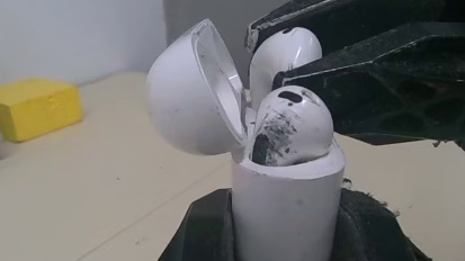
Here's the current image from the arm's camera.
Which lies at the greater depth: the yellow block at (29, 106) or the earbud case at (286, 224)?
The yellow block.
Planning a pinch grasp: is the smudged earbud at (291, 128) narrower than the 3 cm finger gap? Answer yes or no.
Yes.
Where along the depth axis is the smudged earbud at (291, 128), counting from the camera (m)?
~0.073 m.
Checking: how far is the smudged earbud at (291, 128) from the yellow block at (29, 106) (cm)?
~53.1 cm.
